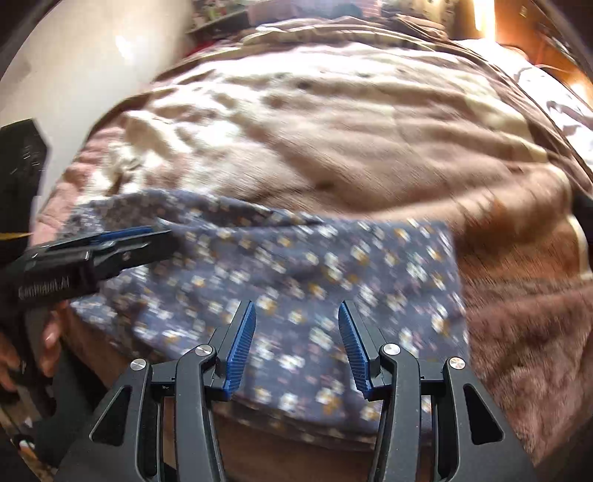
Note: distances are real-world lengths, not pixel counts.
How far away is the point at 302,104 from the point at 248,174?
0.175 metres

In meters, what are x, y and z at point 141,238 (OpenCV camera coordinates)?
(-0.125, -0.008, 0.156)

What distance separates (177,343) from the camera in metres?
0.133

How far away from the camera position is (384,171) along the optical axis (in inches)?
8.66

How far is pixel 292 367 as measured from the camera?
121mm

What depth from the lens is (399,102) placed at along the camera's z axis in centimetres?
29.0

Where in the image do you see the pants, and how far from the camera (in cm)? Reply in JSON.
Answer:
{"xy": [297, 267], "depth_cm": 15.5}

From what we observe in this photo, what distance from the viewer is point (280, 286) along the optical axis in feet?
0.501

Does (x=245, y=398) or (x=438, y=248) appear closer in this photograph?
(x=245, y=398)

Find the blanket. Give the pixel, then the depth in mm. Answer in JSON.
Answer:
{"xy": [352, 130], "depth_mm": 264}

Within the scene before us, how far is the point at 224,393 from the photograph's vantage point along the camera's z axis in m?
0.063

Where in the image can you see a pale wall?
[74, 66]

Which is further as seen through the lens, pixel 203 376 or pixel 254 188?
pixel 254 188

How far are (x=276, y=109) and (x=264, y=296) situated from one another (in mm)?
317

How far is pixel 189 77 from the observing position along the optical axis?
0.540 m

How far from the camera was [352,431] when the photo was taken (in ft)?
0.302

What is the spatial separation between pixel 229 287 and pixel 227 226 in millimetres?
76

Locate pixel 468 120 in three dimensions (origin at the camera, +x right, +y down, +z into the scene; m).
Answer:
(0.291, -0.214, 0.253)

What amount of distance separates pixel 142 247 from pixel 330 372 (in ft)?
0.536

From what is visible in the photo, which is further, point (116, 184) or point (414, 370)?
point (116, 184)
